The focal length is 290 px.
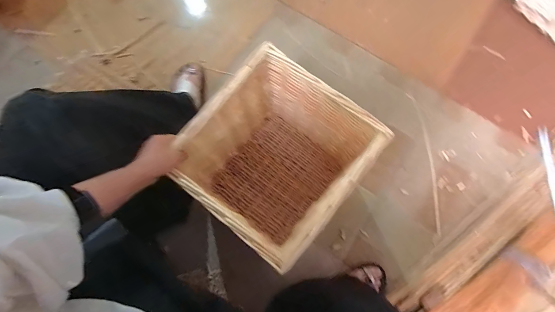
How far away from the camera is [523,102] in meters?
0.85

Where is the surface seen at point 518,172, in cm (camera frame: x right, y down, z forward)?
(66.5, 4.6, 79.9)

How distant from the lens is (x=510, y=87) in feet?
2.82

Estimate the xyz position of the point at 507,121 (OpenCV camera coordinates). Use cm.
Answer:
(66.8, -10.1, 83.8)

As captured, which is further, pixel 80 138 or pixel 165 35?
pixel 165 35

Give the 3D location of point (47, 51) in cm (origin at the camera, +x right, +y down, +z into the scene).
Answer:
(-73.3, -33.5, 92.1)

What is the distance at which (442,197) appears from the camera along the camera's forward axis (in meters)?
0.80

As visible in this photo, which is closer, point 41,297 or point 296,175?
point 41,297

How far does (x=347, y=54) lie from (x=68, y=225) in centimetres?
87.3

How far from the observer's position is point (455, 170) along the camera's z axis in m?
0.82

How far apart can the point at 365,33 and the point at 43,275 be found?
3.549 feet

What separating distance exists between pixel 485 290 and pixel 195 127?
76.0 centimetres

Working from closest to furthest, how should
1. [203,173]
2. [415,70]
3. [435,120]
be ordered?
[203,173] < [435,120] < [415,70]

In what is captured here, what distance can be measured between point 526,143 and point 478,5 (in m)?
0.47

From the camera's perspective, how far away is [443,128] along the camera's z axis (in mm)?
841

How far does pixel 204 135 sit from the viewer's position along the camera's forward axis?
1.903ft

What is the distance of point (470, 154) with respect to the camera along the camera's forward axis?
831 mm

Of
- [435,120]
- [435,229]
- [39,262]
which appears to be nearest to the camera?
[39,262]

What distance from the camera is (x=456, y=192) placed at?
0.80m

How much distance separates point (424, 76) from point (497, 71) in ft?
0.78

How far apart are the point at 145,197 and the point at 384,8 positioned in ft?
3.15

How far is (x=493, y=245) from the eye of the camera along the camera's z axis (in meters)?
0.74
